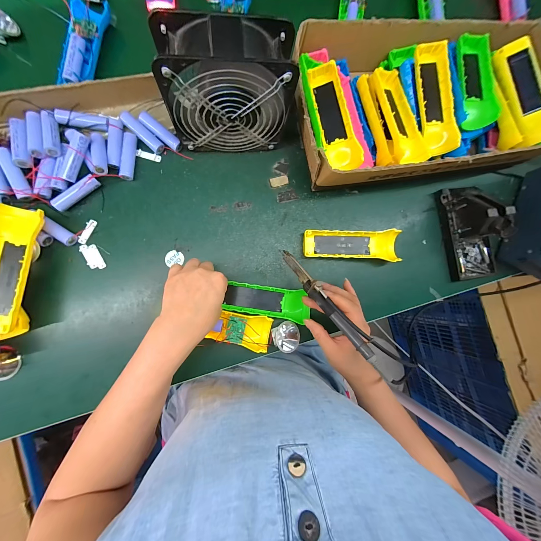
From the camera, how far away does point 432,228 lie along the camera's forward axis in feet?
1.328

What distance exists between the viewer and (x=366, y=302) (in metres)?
0.385

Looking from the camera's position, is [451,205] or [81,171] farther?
[451,205]

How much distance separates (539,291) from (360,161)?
0.628 meters

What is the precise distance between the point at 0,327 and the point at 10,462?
42.2cm

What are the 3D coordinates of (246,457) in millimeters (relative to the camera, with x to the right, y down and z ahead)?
(-19, 147, 181)

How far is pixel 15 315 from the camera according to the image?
0.287 meters

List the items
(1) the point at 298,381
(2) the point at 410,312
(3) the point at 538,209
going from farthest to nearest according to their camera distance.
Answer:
(2) the point at 410,312, (3) the point at 538,209, (1) the point at 298,381

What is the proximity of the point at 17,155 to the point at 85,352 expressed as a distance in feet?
0.898

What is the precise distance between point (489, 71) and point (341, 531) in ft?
1.931

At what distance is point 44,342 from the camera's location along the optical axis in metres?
0.326

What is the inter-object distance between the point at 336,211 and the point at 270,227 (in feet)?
0.377

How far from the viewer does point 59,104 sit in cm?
31.6

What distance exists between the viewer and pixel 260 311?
34.2cm

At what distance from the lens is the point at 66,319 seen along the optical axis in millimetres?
330

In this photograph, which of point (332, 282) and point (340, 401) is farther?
point (332, 282)

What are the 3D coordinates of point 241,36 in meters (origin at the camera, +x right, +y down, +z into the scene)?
(-0.029, -0.229, 0.226)

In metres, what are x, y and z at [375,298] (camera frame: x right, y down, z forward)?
(0.176, 0.046, 0.386)

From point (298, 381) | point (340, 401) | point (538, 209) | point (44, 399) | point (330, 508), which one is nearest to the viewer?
point (330, 508)

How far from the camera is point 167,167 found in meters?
0.357

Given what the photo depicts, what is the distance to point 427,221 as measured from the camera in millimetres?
403

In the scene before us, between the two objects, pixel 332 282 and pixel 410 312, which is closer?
pixel 332 282

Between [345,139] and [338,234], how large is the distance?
0.134 meters
